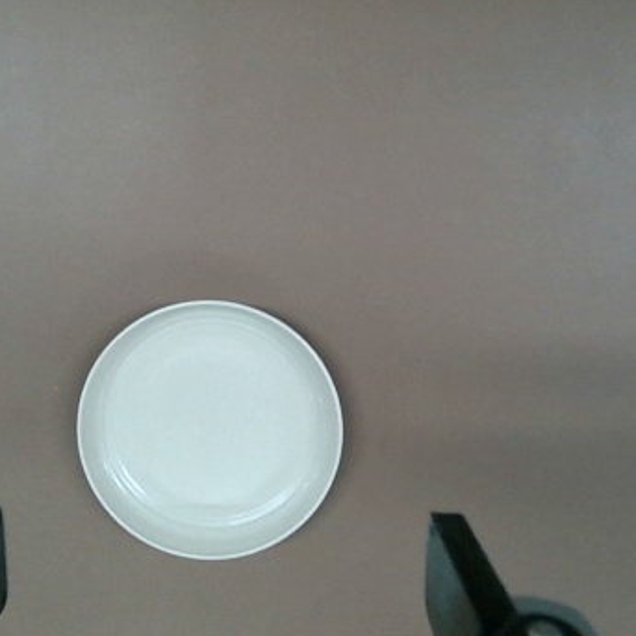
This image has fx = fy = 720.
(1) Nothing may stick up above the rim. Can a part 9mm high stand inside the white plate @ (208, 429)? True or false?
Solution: true
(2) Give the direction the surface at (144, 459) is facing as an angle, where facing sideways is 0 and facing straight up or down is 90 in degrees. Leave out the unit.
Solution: 87
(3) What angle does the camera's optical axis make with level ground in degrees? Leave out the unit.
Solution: 81
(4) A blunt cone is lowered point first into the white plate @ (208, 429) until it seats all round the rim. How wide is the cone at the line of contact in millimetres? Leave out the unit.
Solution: 187
